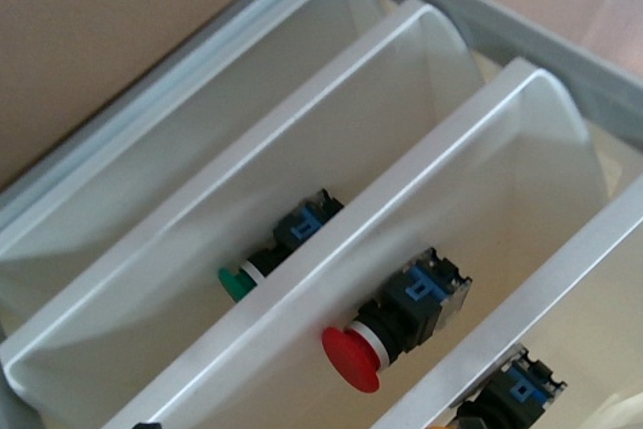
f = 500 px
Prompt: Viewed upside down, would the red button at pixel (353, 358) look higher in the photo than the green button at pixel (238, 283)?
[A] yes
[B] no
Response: [A]

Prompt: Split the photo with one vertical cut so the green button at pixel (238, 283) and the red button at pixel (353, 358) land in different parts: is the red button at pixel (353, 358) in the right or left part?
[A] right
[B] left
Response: [A]

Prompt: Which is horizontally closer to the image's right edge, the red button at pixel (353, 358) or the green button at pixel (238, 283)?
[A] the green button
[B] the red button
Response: [B]

